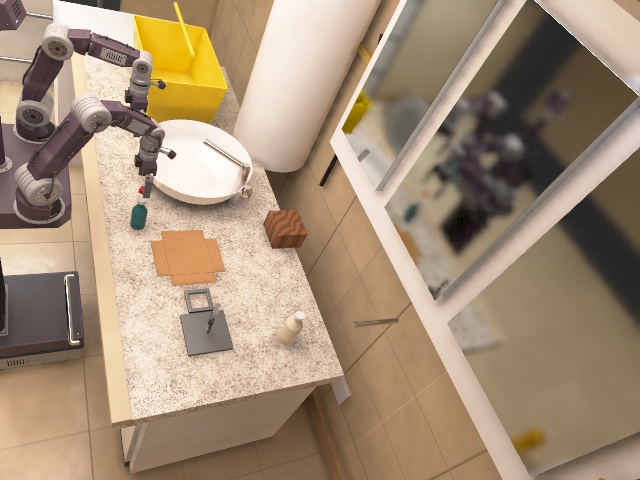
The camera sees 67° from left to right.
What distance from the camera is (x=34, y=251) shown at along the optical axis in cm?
273.3

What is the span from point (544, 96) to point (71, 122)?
1.301m

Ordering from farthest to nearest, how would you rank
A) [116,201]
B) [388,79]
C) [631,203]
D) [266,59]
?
1. [266,59]
2. [116,201]
3. [388,79]
4. [631,203]

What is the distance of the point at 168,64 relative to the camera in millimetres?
2733

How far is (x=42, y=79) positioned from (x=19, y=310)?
3.910ft

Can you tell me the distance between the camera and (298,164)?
2658mm

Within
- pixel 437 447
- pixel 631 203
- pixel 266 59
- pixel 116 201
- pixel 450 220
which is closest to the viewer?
pixel 631 203

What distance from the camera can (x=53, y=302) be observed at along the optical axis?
234.0 cm

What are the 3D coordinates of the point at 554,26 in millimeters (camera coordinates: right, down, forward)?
(557, -507, 1143)

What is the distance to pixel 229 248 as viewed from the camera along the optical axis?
213.4 centimetres

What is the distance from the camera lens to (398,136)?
165.6 cm

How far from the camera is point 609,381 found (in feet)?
3.488

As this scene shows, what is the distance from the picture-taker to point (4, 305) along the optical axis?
2177 mm

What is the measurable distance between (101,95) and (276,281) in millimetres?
1343

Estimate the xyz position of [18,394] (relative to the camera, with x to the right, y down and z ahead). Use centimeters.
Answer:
(-141.1, 72.3, 225.3)

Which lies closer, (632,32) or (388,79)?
(632,32)

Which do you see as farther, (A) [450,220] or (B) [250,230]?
(B) [250,230]

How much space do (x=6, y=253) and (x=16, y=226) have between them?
1.326 meters

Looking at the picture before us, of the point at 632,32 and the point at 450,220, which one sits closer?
the point at 632,32

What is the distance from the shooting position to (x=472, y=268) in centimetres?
142.3

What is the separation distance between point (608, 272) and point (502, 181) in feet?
1.170

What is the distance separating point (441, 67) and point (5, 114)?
311.9 centimetres

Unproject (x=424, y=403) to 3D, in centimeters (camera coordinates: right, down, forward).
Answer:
(42.0, 65.8, 193.6)
